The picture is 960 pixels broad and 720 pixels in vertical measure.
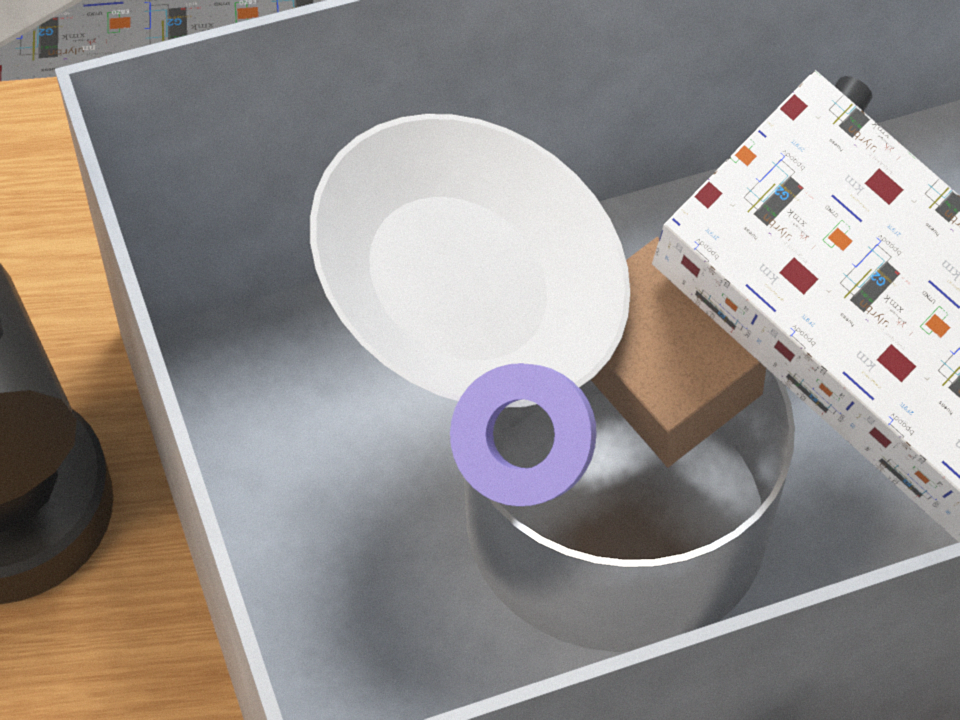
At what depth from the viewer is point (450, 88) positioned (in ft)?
3.580

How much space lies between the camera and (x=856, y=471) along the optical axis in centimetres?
110.6

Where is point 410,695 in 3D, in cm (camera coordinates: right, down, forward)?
(-3.6, 17.3, 102.7)

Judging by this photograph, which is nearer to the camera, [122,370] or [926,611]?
[926,611]

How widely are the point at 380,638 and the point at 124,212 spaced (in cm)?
26.8

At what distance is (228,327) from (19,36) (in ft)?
4.277

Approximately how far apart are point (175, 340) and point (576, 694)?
0.443 meters

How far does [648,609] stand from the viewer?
100.2cm

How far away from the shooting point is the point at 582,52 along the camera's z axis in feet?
3.628

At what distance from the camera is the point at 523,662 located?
1038mm

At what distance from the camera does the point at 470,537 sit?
1.067 m

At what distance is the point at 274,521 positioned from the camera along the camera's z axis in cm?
108.7

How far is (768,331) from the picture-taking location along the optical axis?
3.053ft

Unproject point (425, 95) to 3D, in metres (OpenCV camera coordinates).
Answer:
(-0.030, -0.145, 1.088)

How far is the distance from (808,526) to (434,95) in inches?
12.28

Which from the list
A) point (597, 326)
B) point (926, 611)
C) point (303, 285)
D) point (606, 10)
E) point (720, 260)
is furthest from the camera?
point (303, 285)
